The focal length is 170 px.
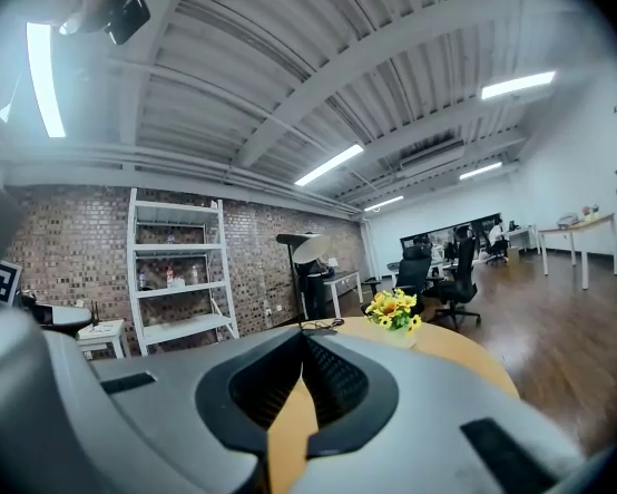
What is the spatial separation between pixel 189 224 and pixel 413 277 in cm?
280.6

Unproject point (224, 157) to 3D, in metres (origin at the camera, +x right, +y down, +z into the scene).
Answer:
(-1.353, -1.442, 2.327)

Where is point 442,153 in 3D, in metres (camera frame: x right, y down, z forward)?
(2.524, -1.728, 2.399)

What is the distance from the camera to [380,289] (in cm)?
417.5

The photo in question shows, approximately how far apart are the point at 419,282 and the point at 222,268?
2481 mm

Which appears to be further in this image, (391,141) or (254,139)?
(391,141)

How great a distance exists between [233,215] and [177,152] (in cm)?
132.3

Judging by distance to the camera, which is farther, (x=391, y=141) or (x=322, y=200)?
(x=322, y=200)

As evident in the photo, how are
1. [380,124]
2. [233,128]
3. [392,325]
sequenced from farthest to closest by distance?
[380,124] > [233,128] > [392,325]

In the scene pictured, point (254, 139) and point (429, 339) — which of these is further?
point (254, 139)

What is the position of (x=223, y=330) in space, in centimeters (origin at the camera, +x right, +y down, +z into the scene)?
(-115.1, 114.6, 199.3)

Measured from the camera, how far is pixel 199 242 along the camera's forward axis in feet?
6.739

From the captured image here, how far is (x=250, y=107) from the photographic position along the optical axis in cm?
123.0

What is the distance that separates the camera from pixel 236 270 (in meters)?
2.406

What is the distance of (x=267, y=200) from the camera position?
10.184 feet

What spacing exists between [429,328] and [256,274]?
2511 mm

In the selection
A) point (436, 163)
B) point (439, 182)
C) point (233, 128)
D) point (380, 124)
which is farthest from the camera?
point (439, 182)

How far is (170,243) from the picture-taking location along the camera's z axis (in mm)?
1586

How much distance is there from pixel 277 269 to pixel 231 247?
0.942 m

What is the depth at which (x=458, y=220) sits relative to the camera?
3723 millimetres

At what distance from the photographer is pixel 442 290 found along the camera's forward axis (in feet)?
4.931

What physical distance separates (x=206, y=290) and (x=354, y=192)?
405.1 cm

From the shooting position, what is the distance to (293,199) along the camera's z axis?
11.942 ft
